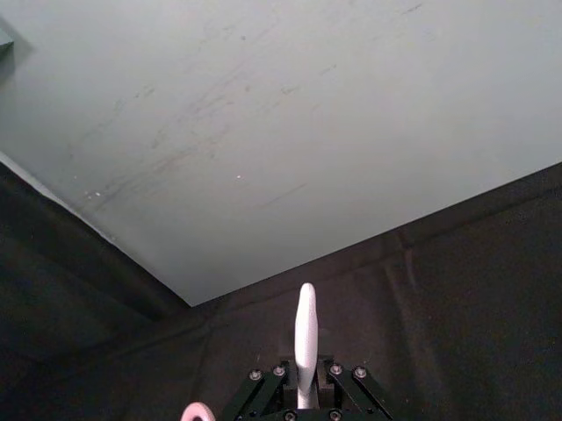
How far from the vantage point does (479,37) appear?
548mm

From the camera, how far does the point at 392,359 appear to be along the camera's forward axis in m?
0.298

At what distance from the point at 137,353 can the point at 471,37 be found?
0.738m

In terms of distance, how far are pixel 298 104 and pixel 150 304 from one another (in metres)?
0.676

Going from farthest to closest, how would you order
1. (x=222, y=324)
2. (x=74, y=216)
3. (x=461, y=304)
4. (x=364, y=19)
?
1. (x=74, y=216)
2. (x=364, y=19)
3. (x=222, y=324)
4. (x=461, y=304)

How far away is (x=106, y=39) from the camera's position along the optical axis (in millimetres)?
603

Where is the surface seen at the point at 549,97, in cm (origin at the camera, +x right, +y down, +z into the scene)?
(46.5, -19.6, 59.3)

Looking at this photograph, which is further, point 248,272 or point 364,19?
point 248,272

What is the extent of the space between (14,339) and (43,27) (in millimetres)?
660

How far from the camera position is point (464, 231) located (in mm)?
342

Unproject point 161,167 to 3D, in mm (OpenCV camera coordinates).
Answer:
(-261, -97, 756)

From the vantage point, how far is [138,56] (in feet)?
2.021

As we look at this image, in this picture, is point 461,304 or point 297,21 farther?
point 297,21

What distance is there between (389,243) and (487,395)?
178 millimetres

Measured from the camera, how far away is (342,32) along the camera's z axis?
1.844ft

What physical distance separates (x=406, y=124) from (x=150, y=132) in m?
0.505

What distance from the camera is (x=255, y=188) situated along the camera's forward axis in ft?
2.509

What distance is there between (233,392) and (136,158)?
21.70 inches

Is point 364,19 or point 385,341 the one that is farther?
point 364,19

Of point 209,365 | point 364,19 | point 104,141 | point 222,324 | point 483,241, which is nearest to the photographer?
point 483,241

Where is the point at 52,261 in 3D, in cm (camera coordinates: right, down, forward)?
(-55.2, 12.3, 82.9)

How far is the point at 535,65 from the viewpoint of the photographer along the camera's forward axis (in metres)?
0.565

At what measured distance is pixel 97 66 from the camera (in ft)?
2.080
